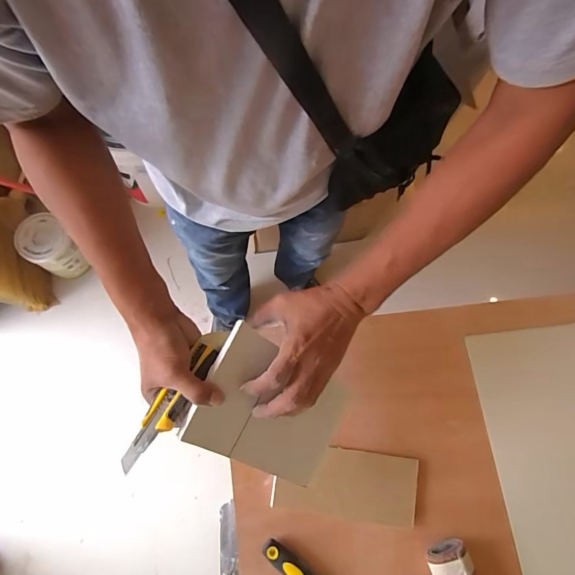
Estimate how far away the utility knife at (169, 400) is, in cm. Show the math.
Opposite edges: (205, 335), (127, 474)
True size parallel to the image plane ≈ 17.2 cm
Apparent size = √((205 - 127)² + (474 - 335)²) = 159 px
Focal length ≈ 370 px
Distance = focal length · true size / apparent size = 370 · 17.2 / 159 = 40.0 cm
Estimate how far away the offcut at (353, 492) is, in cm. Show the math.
Opposite edges: (273, 478), (417, 499)
True size parallel to the image plane ≈ 21.6 cm
Apparent size = √((417 - 273)² + (499 - 478)²) = 146 px
Distance = focal length · true size / apparent size = 370 · 21.6 / 146 = 54.7 cm
